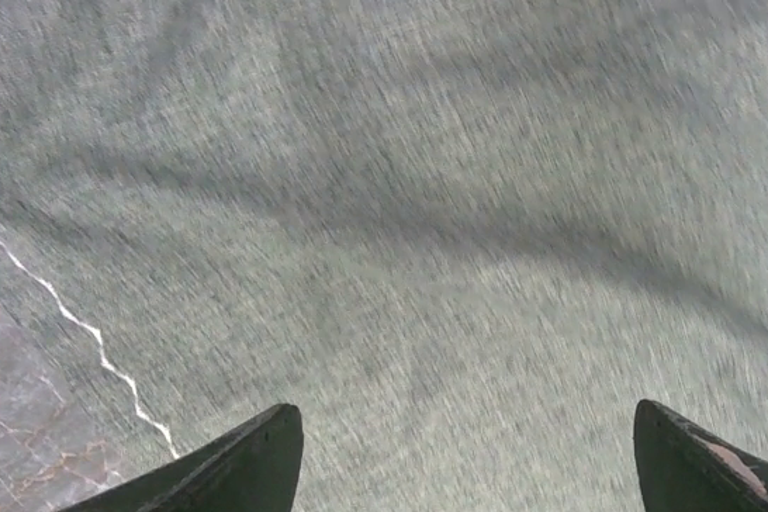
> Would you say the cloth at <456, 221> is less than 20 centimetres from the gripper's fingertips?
yes
